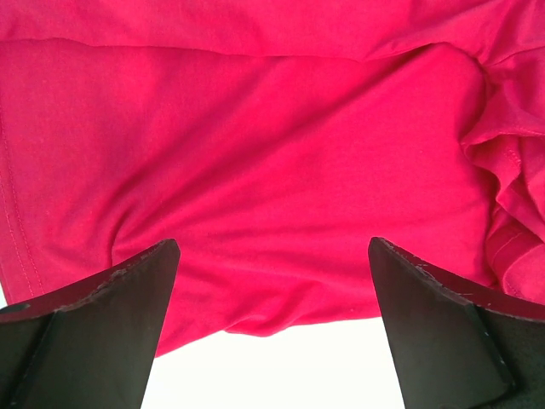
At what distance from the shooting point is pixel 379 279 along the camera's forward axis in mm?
136

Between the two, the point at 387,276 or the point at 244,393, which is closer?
the point at 387,276

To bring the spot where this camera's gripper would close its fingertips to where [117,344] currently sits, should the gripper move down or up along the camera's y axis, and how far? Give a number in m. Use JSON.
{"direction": "down", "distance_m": 0.022}

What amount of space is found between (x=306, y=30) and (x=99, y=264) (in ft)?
0.70

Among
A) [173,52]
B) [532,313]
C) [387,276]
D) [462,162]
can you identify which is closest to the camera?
[532,313]

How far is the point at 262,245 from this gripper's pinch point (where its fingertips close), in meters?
0.10

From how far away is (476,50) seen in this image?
23.9 centimetres

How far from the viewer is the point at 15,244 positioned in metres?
0.23

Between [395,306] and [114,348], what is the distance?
9.1 cm

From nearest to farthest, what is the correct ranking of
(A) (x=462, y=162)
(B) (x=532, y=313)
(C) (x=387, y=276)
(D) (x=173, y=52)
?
(B) (x=532, y=313)
(C) (x=387, y=276)
(D) (x=173, y=52)
(A) (x=462, y=162)

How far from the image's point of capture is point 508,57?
239 millimetres

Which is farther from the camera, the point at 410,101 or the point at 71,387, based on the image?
the point at 410,101

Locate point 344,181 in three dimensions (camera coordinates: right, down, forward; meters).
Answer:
(0.054, -0.018, 0.247)

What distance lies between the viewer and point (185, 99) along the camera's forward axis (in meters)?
0.22

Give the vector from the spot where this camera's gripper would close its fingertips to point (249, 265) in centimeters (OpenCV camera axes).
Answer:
(-1.5, 2.6, 9.8)

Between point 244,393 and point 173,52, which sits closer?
point 173,52

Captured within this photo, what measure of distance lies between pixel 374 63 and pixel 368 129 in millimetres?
46

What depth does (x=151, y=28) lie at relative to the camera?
20.7 cm

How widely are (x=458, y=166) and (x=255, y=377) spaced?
23.3 cm

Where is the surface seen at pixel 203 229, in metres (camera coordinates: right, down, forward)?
(-0.049, 0.017, 0.239)

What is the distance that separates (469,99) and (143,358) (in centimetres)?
27.1

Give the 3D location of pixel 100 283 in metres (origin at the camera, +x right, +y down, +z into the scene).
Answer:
(-0.048, 0.022, 0.093)

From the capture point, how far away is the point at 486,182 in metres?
0.26

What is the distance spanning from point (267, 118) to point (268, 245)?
9.1 cm

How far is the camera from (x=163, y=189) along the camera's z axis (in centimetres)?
23.1

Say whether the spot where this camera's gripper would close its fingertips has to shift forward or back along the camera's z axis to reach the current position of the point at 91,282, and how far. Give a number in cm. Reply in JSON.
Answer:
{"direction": "back", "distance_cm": 5.5}

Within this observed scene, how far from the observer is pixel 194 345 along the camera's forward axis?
0.845ft
